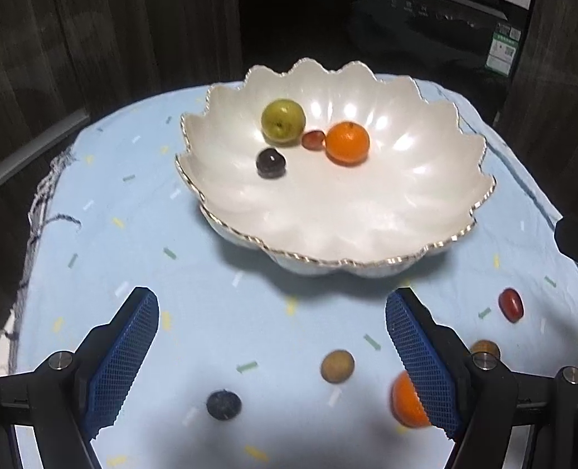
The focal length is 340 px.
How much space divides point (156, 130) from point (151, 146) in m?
0.035

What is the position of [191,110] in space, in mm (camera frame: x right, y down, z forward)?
(-129, -164, 419)

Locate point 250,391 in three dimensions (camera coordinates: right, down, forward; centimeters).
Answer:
(-2.5, 10.7, 21.2)

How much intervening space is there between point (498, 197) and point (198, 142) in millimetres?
317

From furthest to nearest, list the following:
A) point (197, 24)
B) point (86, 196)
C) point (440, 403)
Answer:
point (197, 24) > point (86, 196) > point (440, 403)

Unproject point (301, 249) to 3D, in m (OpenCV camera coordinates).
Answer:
(0.010, 0.012, 0.275)

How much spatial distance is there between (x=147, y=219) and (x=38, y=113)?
0.383 metres

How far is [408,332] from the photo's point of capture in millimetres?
98

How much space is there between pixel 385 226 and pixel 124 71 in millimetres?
569

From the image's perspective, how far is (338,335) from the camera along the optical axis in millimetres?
240

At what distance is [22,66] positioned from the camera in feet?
1.218

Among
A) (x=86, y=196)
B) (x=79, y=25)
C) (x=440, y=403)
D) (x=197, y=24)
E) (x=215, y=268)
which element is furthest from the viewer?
(x=197, y=24)

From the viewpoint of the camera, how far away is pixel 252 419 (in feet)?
0.657

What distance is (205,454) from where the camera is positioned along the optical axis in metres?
0.181

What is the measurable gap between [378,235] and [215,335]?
156mm

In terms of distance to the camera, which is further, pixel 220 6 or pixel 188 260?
pixel 220 6

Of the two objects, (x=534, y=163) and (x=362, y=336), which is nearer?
(x=362, y=336)

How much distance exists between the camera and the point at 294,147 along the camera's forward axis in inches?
14.13

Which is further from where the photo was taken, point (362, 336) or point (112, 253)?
point (112, 253)

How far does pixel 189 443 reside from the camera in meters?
0.185

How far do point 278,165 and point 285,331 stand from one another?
158mm

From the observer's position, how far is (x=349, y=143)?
32.5 cm

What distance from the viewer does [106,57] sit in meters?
0.501
